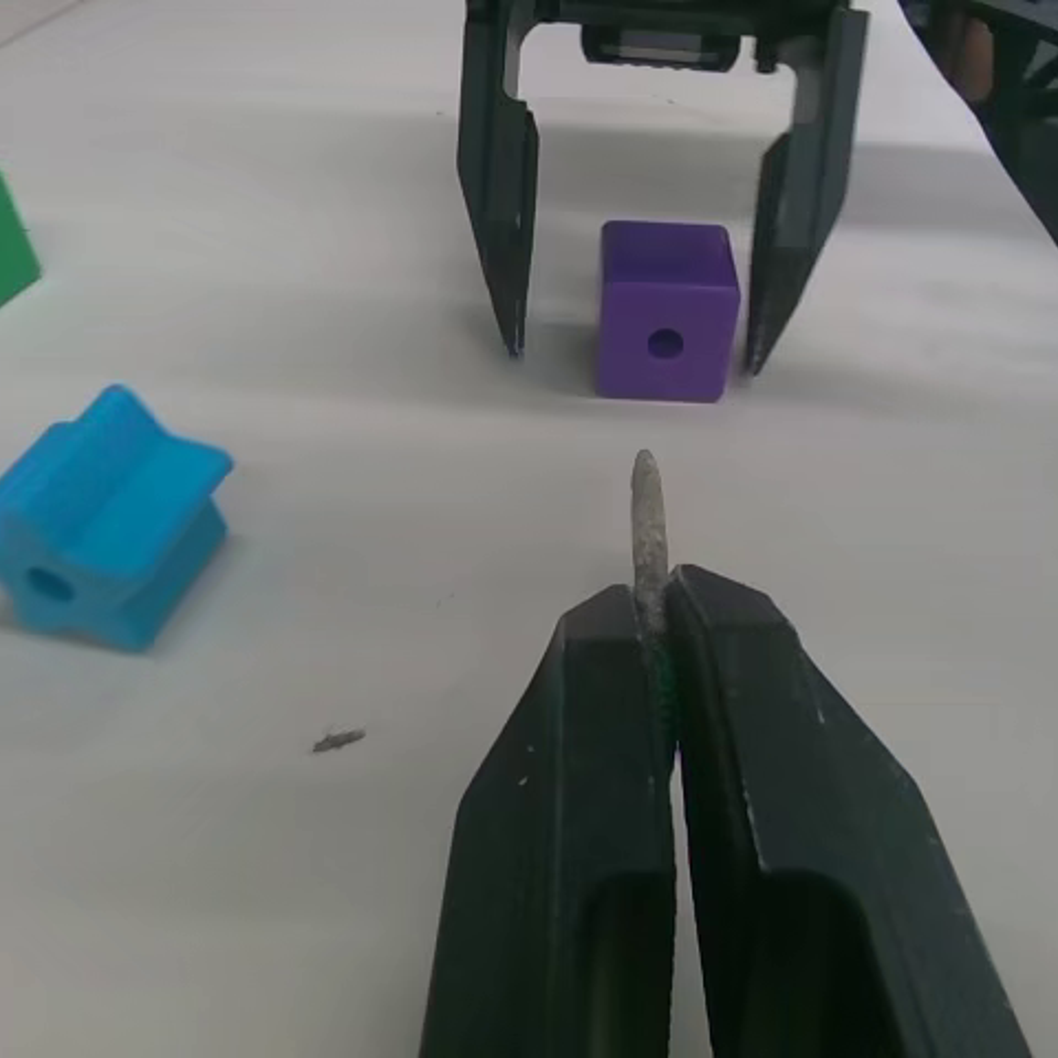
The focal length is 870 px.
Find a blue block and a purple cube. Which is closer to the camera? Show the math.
Blue block: pixel (100, 527), depth ≈ 12.1 cm
Purple cube: pixel (668, 274), depth ≈ 17.2 cm
Comparison: 12.1 < 17.2
Closer to the camera: blue block
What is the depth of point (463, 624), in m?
0.14
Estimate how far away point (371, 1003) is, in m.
0.10
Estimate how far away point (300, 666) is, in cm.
13.2
